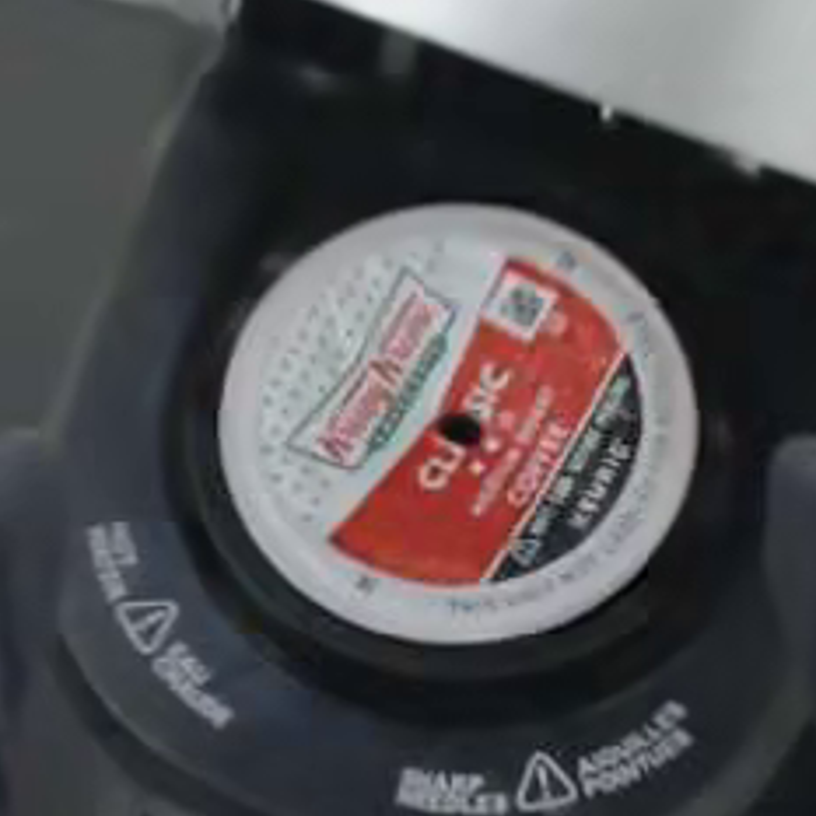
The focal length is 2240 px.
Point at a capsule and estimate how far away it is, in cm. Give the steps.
Pixel: (432, 408)
Edge pixels: (218, 423), (698, 423)
Apparent size = 698 - 218 = 480 px
True size ≈ 5.1 cm
Distance = focal length · true size / apparent size = 2240 · 5.1 / 480 = 23.8 cm
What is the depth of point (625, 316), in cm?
23.8
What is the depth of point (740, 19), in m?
0.190
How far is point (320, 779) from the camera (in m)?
0.230
